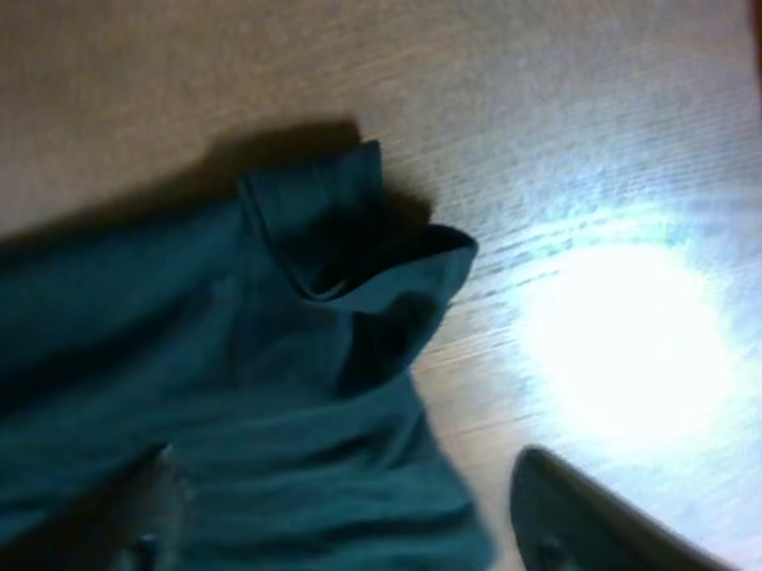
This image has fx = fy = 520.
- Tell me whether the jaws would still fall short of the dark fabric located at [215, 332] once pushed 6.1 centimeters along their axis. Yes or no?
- yes
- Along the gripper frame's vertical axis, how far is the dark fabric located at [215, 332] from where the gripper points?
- down: 3.5 centimeters
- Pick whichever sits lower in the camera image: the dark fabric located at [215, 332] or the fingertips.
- the fingertips
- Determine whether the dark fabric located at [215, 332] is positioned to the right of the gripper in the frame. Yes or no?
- no
